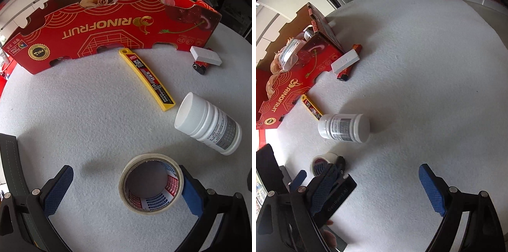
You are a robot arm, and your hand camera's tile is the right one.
* **the surface at x=310, y=128 depth from viewpoint (millimetres):** 210
* **the surface at x=414, y=47 depth from viewpoint (millimetres):** 162
* **the tape at x=322, y=163 camera depth (millimetres):** 165
